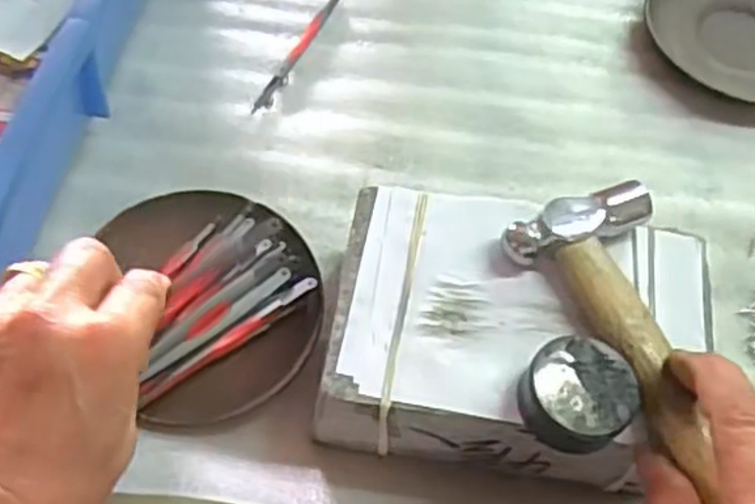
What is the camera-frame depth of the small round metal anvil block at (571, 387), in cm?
29.9
